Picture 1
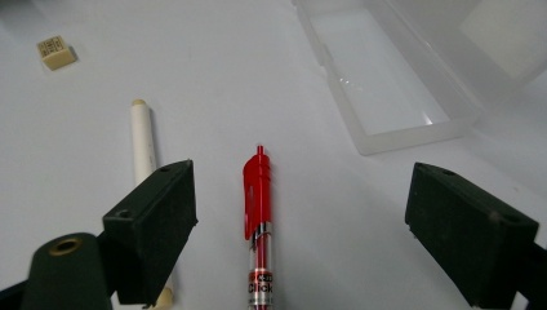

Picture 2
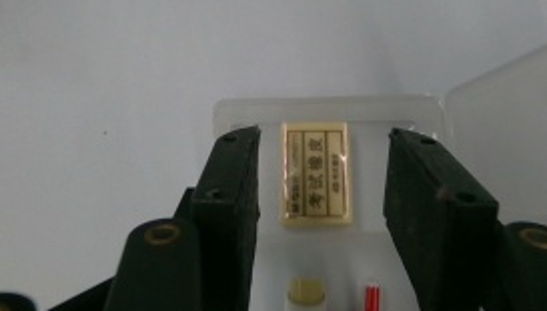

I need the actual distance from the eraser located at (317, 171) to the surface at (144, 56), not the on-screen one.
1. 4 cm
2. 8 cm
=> 2
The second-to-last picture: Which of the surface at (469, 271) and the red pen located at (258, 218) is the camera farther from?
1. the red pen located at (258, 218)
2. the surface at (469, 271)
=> 1
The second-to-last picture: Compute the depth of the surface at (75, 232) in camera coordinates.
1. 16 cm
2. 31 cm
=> 1
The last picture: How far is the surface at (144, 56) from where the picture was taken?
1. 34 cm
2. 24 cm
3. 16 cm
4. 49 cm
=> 3
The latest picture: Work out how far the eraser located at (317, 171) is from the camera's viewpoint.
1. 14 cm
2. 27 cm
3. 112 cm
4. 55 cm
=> 1
